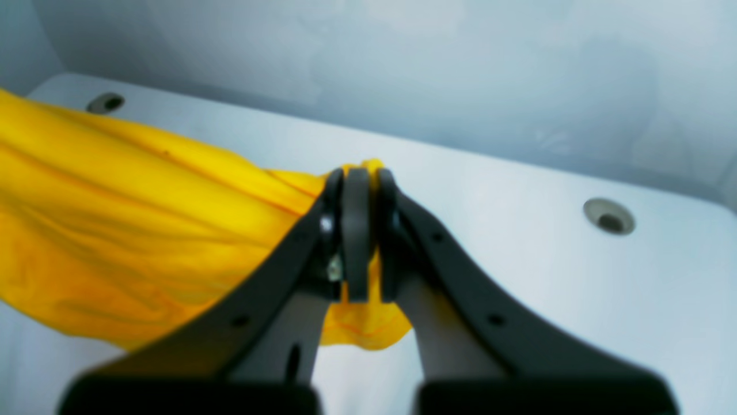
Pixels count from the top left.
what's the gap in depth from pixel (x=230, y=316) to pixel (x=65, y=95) by 58.8 cm
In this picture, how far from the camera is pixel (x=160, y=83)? It's roughly 68.3 cm from the lens.
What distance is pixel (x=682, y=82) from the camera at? Somewhere near 43.0 cm.
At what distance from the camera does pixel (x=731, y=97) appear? About 42.6 cm from the camera.
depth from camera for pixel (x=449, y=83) 51.9 cm, roughly.
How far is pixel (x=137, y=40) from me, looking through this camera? Close to 62.0 cm.
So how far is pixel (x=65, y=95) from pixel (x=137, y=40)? Approximately 20.1 cm.
